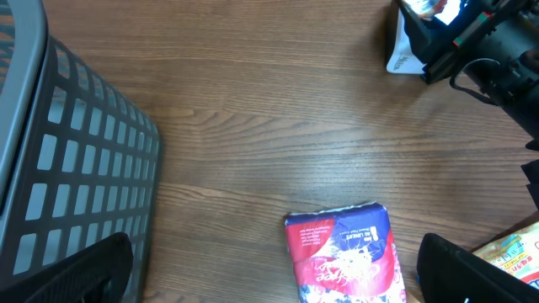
Quick check: fingertips to the snack bag located at (339, 239), along the approach axis, how far in centimetres? Digits only. 19.0
left shift needed to align gripper with the snack bag located at (339, 239)? Return a boolean. False
